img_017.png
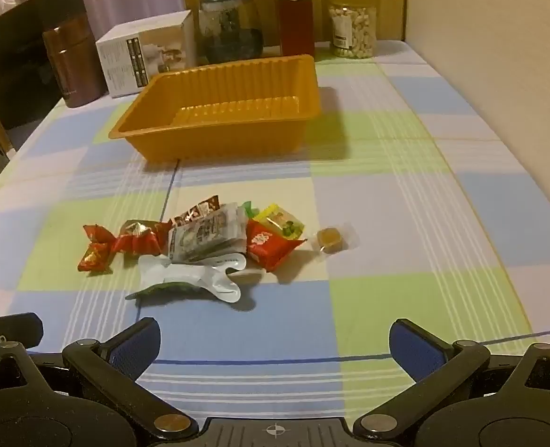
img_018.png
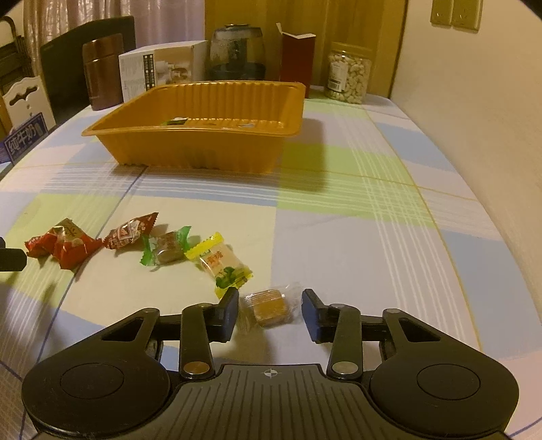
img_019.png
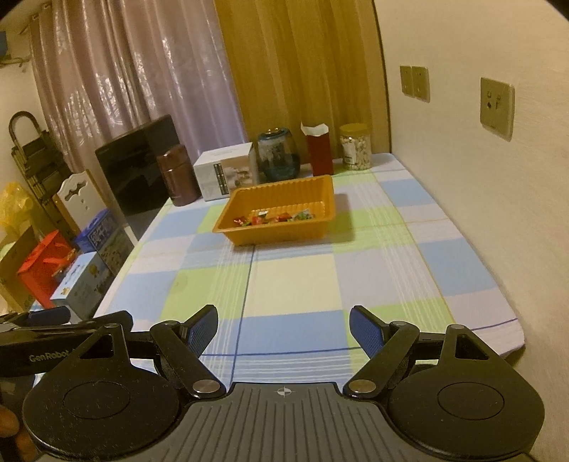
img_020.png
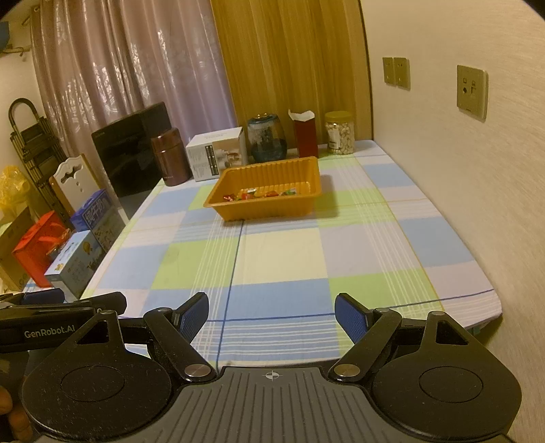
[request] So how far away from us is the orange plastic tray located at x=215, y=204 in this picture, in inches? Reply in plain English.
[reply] Depth: 22.2 inches.
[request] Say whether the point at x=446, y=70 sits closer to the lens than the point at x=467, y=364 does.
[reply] No.
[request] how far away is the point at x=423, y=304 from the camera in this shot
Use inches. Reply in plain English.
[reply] I'd estimate 13.2 inches.
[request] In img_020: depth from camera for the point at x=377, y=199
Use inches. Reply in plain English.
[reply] Somewhere near 22.6 inches.
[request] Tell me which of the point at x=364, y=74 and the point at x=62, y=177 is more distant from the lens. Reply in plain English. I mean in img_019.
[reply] My answer is the point at x=62, y=177.
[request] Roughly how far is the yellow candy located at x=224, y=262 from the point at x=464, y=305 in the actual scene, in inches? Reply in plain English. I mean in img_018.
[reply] Around 8.0 inches.
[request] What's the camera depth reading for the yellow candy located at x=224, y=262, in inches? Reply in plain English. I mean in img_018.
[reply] Its depth is about 6.9 inches.
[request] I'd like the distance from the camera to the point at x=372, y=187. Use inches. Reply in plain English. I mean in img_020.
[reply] Maybe 24.5 inches.
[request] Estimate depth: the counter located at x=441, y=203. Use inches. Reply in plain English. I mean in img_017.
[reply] 13.9 inches or so.
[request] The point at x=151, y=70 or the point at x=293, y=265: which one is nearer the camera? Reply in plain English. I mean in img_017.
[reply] I'd say the point at x=293, y=265.
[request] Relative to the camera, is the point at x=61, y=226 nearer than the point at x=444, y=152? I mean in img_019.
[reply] No.
